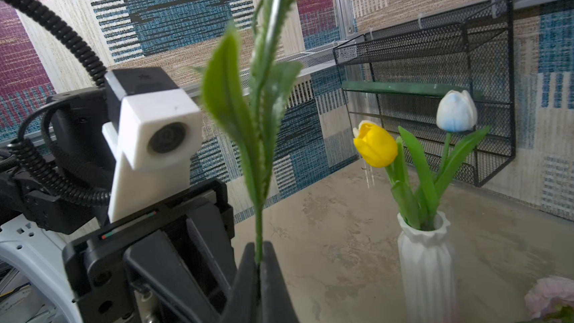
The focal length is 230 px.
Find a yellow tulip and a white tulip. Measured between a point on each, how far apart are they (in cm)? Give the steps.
Yellow tulip: at (376, 146), depth ≈ 21.8 cm
White tulip: at (457, 114), depth ≈ 24.7 cm
Offset in the image plane ≈ 10.8 cm
Depth offset = 24.7 - 21.8 = 2.9 cm
Distance = √(offset in the image plane² + depth offset²) = √(10.8² + 2.9²) = 11.2 cm
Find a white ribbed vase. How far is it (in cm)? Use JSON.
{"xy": [426, 251], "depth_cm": 26.9}
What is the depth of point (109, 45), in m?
0.56
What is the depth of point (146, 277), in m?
0.11
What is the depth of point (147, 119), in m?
0.10
